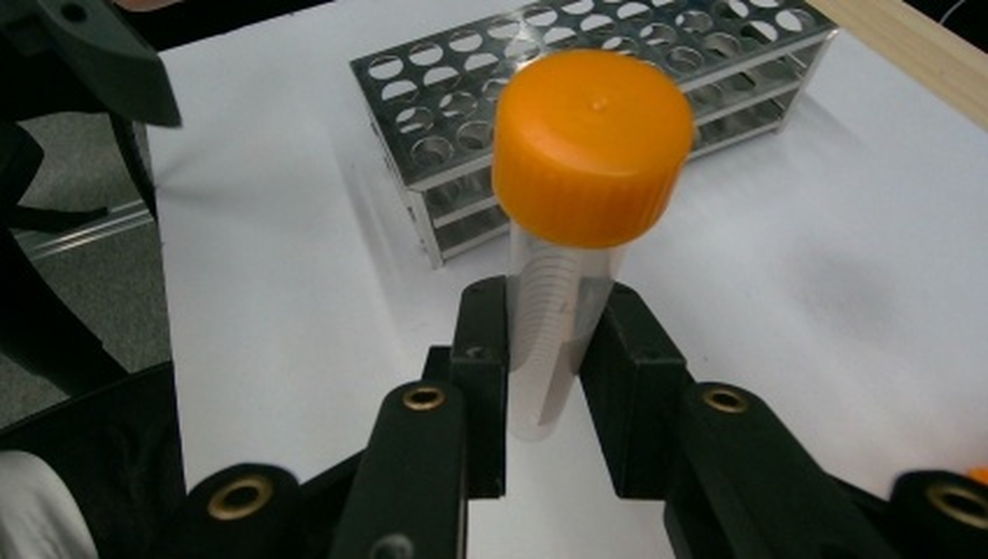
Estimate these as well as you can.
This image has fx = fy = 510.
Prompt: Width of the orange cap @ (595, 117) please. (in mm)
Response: 19 mm.

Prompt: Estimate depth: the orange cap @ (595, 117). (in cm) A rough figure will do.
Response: 5 cm.

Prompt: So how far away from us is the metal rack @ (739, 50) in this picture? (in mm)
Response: 262 mm.

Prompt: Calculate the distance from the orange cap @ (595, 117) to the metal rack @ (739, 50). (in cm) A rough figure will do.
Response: 27 cm.

